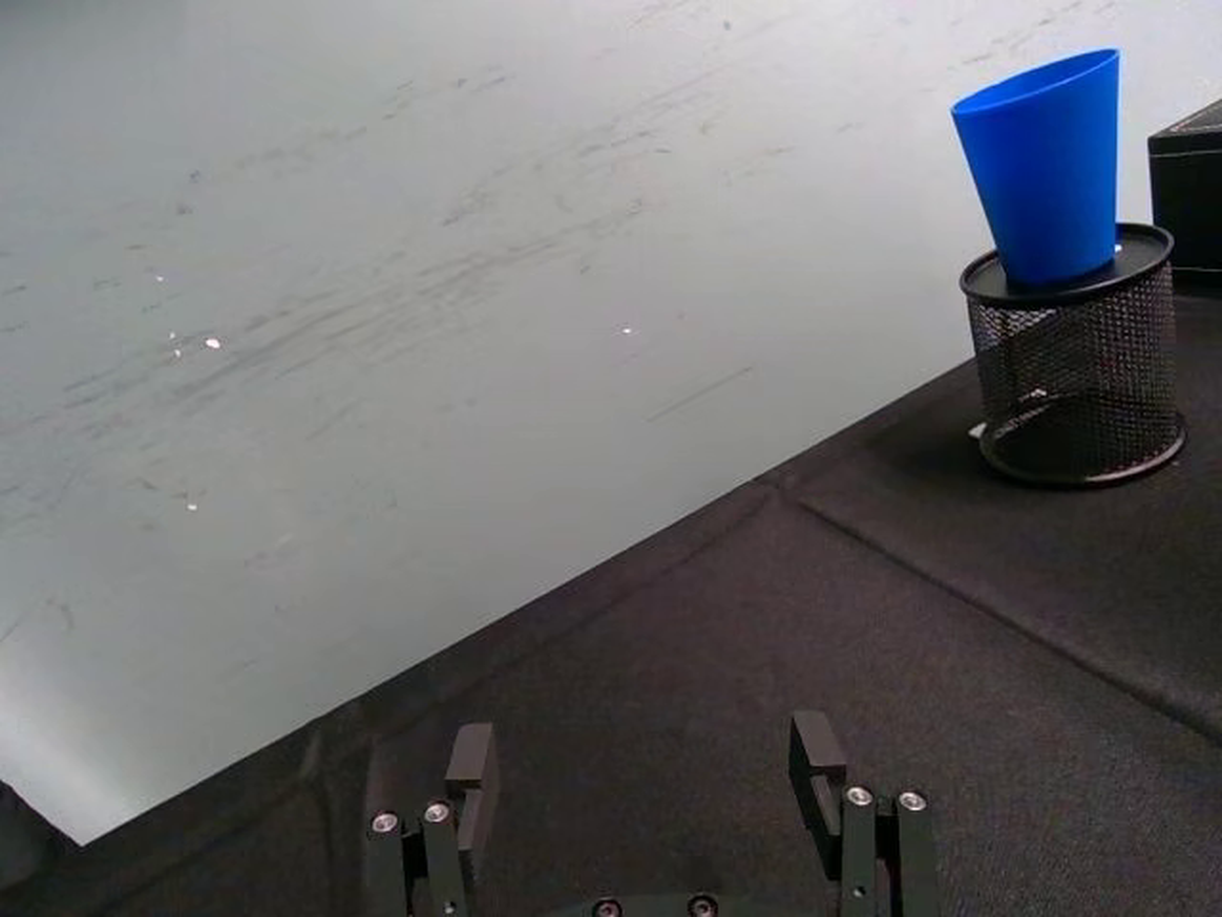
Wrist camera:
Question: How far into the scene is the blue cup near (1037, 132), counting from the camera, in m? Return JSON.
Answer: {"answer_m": 0.299}

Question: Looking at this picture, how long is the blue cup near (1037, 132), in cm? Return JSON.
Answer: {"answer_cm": 9.4}

